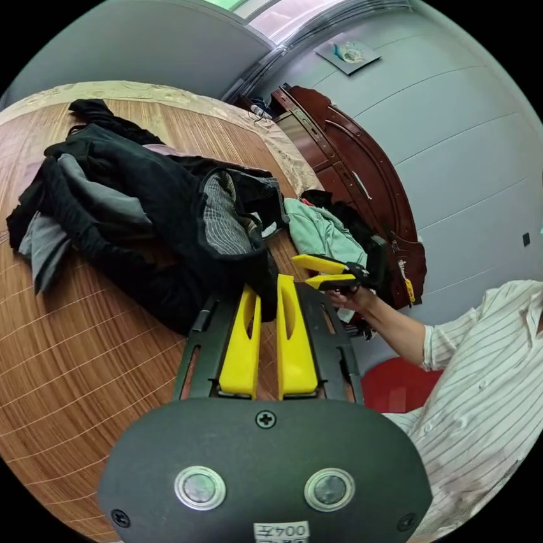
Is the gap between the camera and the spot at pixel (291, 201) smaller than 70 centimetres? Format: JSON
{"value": false}
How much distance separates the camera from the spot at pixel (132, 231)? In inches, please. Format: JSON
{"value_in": 13.8}
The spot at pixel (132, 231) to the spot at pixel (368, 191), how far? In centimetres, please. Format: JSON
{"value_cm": 170.4}
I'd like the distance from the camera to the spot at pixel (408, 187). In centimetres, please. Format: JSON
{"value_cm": 123.7}
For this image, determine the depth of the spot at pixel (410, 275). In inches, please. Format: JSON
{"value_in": 53.3}
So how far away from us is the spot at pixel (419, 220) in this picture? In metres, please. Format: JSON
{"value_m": 1.263}
